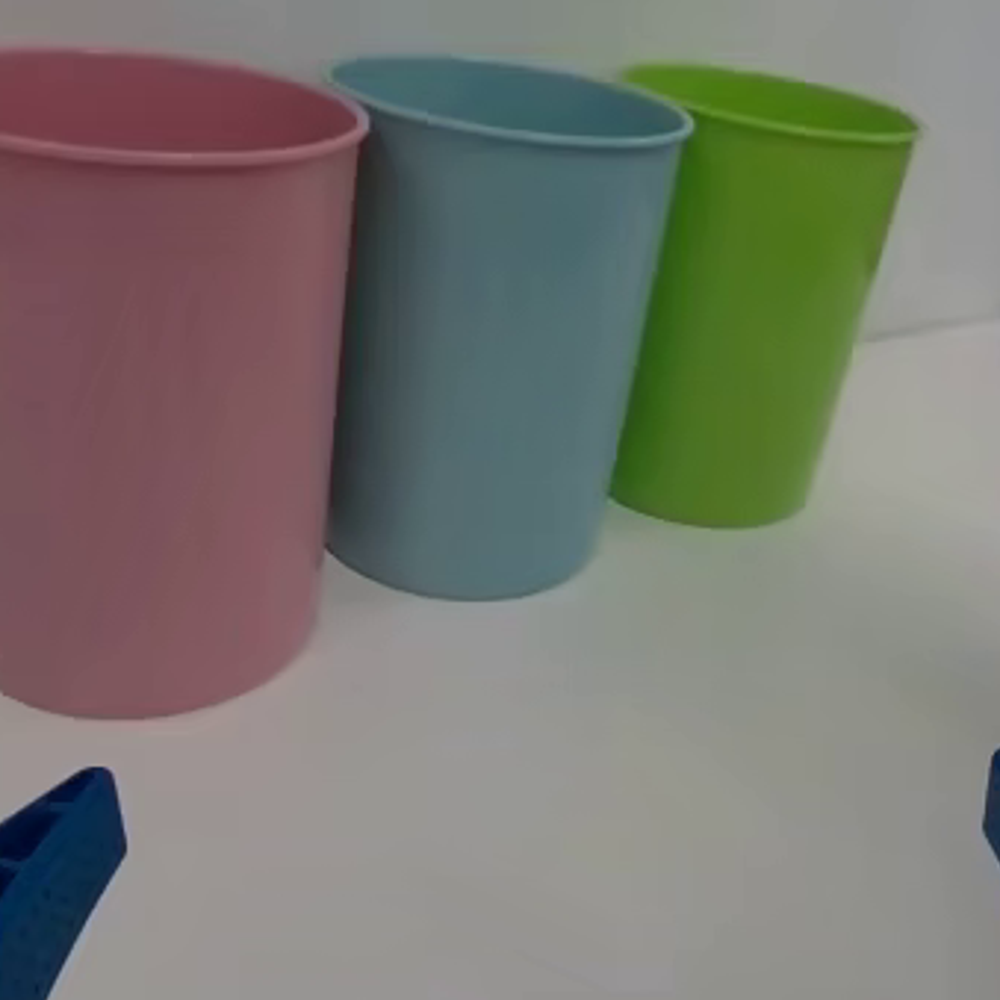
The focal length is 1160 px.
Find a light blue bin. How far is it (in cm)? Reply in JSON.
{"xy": [502, 266], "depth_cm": 47.3}
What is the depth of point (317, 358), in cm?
43.9
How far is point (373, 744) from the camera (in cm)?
46.1
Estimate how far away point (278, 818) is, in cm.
42.0
